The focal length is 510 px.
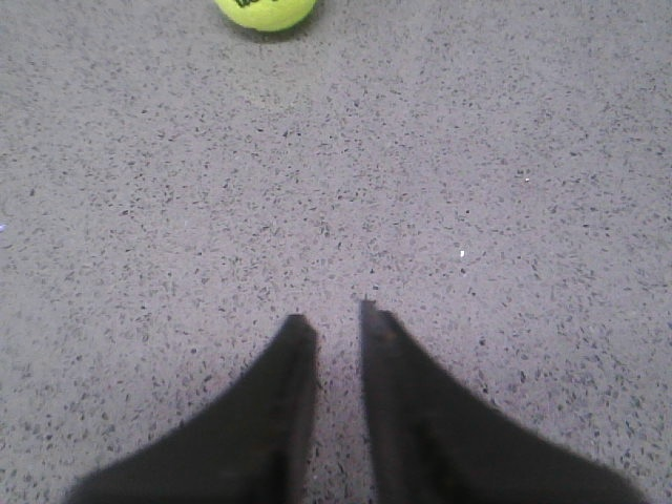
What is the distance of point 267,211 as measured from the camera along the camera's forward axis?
0.249 meters

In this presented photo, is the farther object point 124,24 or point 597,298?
point 124,24

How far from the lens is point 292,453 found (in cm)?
7.7

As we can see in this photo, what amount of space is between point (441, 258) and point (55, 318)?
0.171m

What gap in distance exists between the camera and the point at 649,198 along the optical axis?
0.250 m

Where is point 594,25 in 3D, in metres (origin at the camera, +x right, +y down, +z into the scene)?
(0.158, -0.124, 0.318)

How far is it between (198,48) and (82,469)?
232mm

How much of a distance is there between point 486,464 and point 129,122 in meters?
0.269

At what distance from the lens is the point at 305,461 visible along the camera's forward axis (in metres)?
0.096

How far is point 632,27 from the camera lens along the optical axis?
317 mm

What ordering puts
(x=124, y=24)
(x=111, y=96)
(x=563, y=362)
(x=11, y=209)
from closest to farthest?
(x=563, y=362) < (x=11, y=209) < (x=111, y=96) < (x=124, y=24)

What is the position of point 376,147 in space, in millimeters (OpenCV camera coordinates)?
(21, -43, 270)

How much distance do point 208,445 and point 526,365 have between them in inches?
6.80

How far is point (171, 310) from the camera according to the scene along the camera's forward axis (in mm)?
224

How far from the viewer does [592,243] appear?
9.41 inches

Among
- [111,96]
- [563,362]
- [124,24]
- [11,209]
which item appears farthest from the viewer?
[124,24]

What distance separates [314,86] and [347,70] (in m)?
0.023

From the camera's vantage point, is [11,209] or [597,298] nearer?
[597,298]

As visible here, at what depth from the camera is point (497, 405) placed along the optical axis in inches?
7.92

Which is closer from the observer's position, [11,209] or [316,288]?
[316,288]

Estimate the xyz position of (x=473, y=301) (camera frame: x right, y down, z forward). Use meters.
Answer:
(0.059, 0.032, 0.224)

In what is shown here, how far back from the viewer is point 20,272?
235mm

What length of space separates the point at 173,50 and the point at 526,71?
0.683ft
